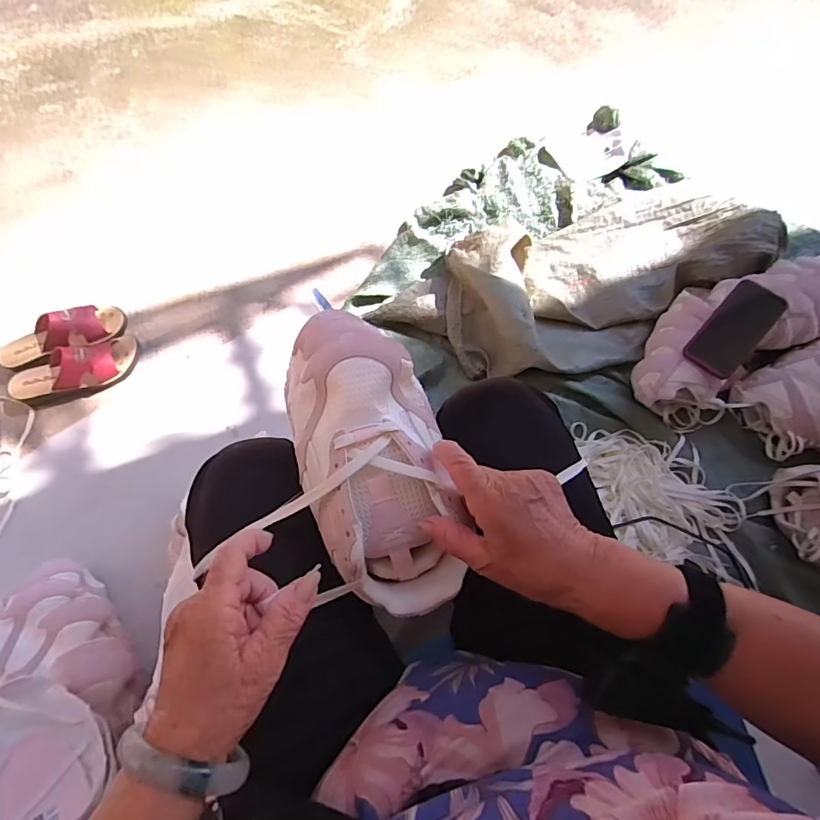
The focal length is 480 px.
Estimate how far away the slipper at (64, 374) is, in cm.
88.9
